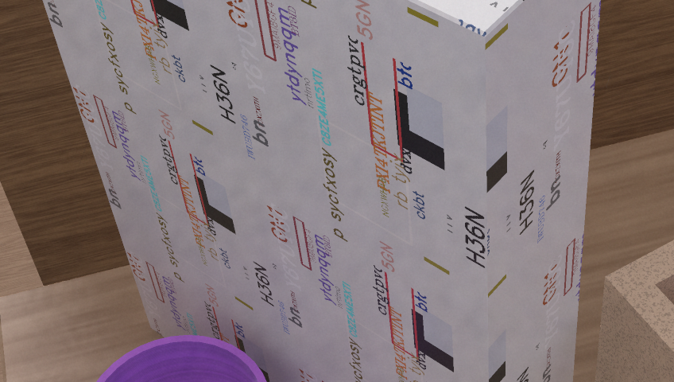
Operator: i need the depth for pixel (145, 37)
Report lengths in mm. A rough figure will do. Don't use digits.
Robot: Four hundred forty-five millimetres.
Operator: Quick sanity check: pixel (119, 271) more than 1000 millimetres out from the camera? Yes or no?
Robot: No.
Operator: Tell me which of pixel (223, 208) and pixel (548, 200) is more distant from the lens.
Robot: Pixel (223, 208).
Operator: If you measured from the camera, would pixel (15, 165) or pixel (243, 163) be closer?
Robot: Pixel (243, 163).
